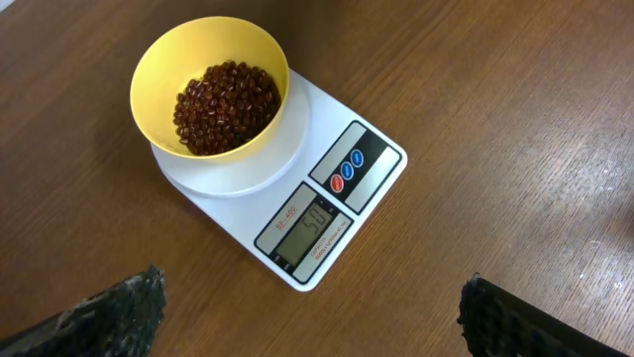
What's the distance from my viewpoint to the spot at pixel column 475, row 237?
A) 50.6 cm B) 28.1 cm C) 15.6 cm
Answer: B
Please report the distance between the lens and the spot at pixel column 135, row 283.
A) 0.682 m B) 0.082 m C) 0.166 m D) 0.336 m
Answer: B
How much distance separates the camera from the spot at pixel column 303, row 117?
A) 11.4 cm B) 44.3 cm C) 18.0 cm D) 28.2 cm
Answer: D
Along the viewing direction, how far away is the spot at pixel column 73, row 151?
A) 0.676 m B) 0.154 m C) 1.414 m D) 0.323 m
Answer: D
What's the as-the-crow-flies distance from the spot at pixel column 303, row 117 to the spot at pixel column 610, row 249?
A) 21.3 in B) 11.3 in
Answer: B
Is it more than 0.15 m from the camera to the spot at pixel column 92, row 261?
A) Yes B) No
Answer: A
